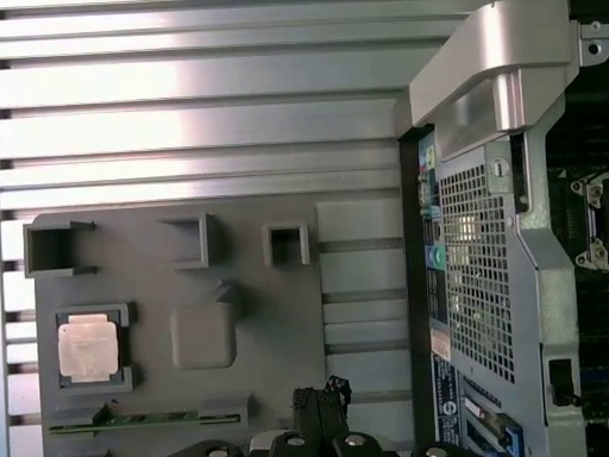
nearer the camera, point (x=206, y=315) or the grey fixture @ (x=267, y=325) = point (x=206, y=315)
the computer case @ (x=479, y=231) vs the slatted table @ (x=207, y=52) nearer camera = computer case
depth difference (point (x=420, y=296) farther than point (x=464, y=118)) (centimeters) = 7
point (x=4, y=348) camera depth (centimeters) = 36
